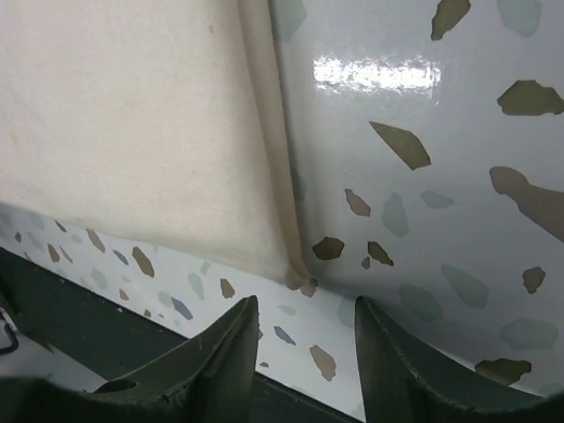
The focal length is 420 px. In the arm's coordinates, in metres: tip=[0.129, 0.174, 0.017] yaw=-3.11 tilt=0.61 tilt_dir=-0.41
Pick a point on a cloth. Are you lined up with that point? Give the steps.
Cloth: at (121, 113)
Where the gripper would land if lowered vertically: (322, 287)
Gap right in the picture ≈ -0.063 m
Gap up in the picture ≈ 0.060 m
Picture right, in the arm's axes = (cos(yaw), sin(yaw)) = (cos(-3.11), sin(-3.11)) = (-1.000, -0.032)
Picture up, in the arm's axes = (-sin(yaw), cos(yaw)) = (0.032, -1.000)
Move = gap right × picture right + gap up × picture up = -0.063 × (-1.000, -0.032) + 0.060 × (0.032, -1.000) = (0.065, -0.058) m
Target = tip + move = (0.129, 0.174) + (0.065, -0.058) = (0.194, 0.116) m
Distance to move = √(0.065² + (-0.058)²) = 0.087 m
Lined up (within 0.02 m)? 0.087 ≥ 0.02, so no
